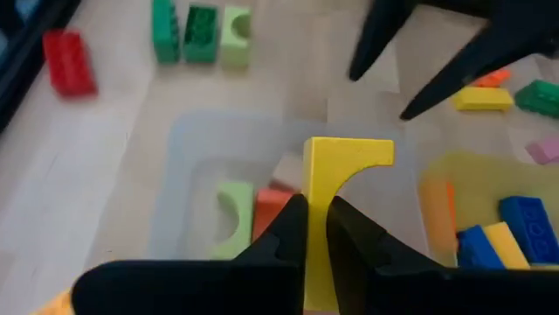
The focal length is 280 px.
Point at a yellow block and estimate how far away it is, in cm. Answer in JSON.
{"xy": [474, 99], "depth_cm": 33.0}
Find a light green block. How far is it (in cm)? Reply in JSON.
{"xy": [238, 16], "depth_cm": 30.3}
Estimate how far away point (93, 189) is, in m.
0.232
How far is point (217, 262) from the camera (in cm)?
3.7
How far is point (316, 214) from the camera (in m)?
0.095
